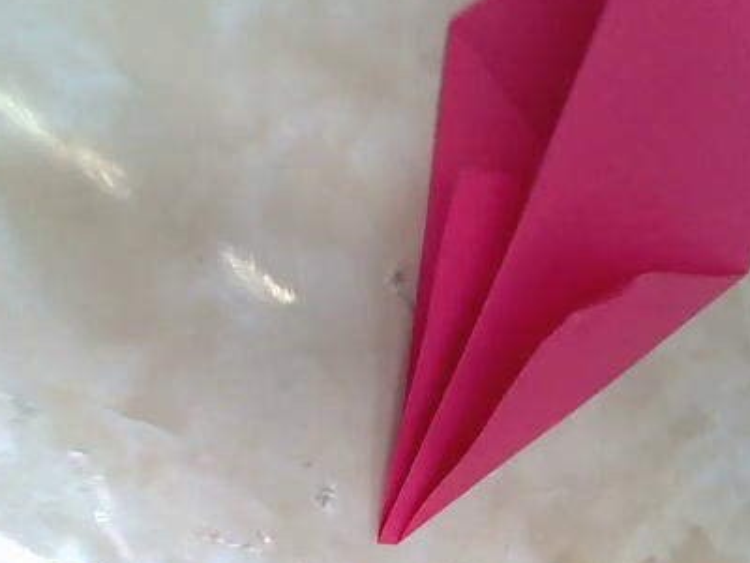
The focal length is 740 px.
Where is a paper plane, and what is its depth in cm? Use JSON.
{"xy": [608, 188], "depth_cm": 18.6}
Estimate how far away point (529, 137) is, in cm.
18.6
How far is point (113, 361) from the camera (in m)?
0.158
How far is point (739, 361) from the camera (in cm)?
22.7
